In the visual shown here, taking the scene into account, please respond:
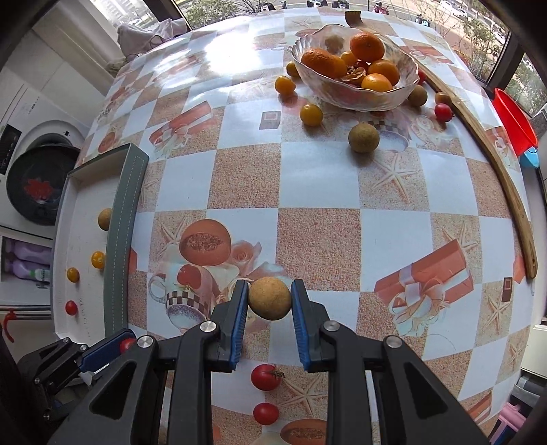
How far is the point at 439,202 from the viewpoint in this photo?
137 mm

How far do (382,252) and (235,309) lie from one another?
0.12 m

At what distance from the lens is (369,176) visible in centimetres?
15.7

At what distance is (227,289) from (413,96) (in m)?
0.27

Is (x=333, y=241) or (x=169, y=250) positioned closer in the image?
(x=333, y=241)

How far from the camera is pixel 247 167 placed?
18.4 centimetres

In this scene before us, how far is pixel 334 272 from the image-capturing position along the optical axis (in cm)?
15.0

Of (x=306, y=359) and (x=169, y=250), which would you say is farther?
(x=169, y=250)

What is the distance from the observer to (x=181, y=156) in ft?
0.68

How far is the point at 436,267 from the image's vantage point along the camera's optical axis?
0.13 m

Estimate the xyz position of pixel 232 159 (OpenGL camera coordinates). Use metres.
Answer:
(-0.034, 0.070, -0.189)

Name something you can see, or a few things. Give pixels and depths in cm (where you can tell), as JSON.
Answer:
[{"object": "brown round fruit", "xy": [269, 299], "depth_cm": 10.8}, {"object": "red bucket", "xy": [515, 120]}]

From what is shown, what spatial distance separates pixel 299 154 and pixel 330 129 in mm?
41

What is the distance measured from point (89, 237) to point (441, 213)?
41.7cm

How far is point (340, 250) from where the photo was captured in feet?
0.50

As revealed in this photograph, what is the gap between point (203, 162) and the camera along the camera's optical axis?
7.75 inches

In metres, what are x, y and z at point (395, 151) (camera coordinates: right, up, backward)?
(0.115, 0.074, -0.155)

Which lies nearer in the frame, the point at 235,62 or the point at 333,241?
the point at 333,241
